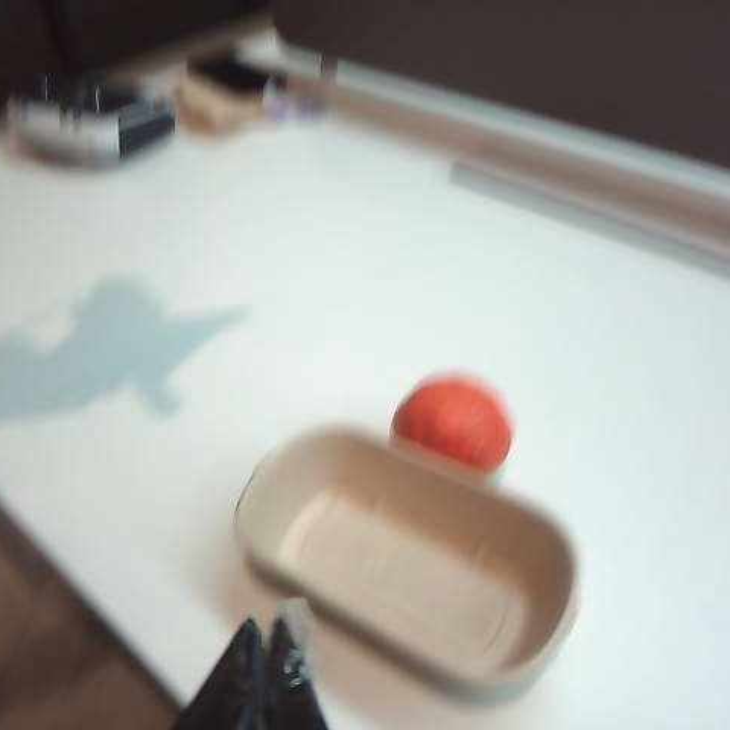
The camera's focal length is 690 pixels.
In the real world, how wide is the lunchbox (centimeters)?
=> ~11.5 centimeters.
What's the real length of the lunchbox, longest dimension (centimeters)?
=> ~19.1 centimeters.
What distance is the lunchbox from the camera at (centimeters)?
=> ~41.8 centimeters.
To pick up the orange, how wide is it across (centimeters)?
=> ~6.9 centimeters.
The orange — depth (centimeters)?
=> ~42.0 centimeters.
